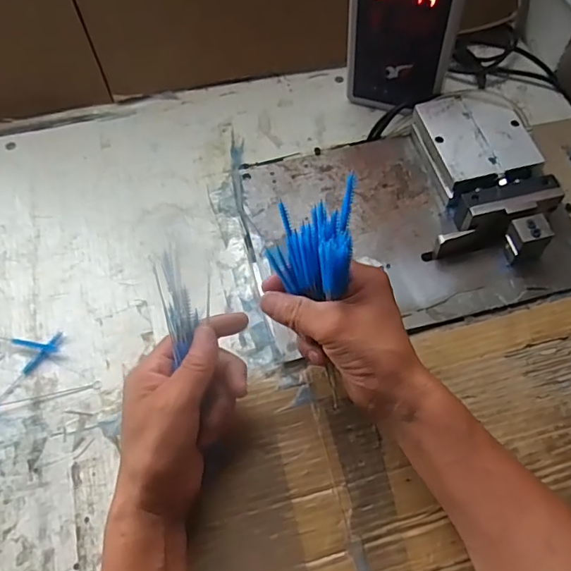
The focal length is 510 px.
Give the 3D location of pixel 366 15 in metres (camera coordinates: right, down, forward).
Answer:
(0.083, -0.272, 0.511)

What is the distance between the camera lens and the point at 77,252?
1.751ft

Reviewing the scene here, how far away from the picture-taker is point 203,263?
0.514 metres

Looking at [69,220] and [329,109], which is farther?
[329,109]

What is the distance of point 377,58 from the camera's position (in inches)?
21.58

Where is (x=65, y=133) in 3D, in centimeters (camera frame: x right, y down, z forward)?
(-25.9, -18.0, 62.6)

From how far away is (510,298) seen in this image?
18.02 inches

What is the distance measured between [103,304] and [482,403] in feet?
1.180

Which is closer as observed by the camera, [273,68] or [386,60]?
[386,60]

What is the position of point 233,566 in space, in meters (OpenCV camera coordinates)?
(-0.037, 0.207, 0.377)

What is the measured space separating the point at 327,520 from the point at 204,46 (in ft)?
1.841

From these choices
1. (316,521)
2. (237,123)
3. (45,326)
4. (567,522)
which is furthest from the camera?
(237,123)

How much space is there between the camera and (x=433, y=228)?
0.505 metres

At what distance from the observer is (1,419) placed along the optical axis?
0.450 meters

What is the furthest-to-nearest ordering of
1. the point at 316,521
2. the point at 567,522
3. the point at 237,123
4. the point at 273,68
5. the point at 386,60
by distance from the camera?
the point at 273,68 > the point at 237,123 > the point at 386,60 > the point at 316,521 > the point at 567,522

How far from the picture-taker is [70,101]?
651 mm

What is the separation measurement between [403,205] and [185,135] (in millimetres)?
268

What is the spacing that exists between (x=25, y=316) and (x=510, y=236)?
1.514ft

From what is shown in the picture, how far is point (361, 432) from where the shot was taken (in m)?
0.417

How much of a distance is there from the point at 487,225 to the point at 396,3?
0.764 ft

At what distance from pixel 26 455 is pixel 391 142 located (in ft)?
1.536

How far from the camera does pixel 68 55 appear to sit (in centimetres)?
61.0

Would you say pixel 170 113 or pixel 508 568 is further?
pixel 170 113
